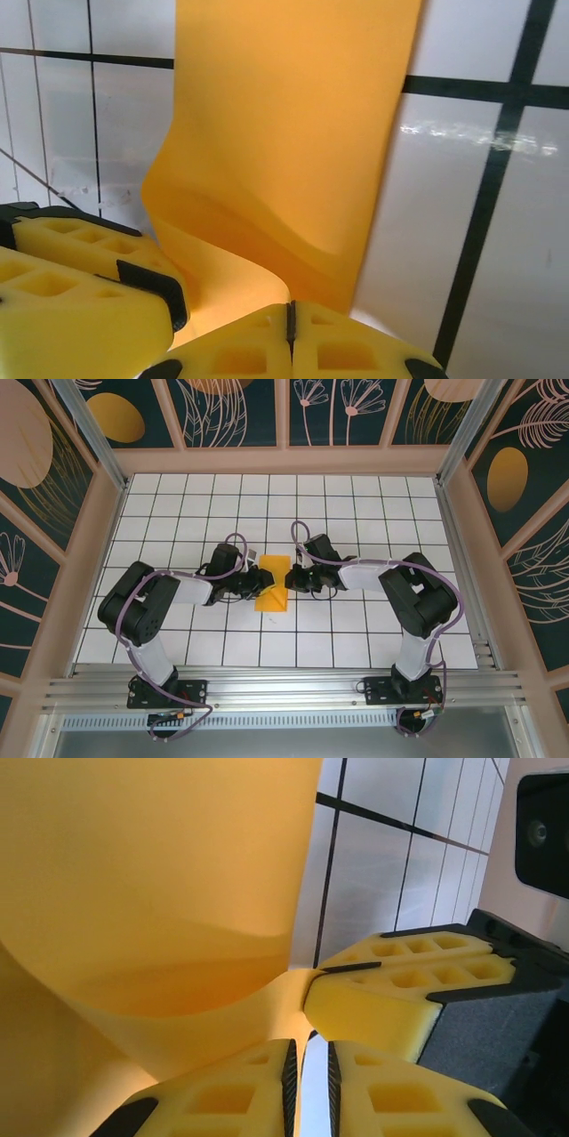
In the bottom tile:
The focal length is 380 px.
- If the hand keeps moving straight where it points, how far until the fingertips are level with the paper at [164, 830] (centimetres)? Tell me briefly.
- 1.6 centimetres forward.
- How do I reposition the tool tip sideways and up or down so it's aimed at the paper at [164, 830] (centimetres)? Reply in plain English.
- 3.3 centimetres to the left and 5.2 centimetres up, then it's aligned.
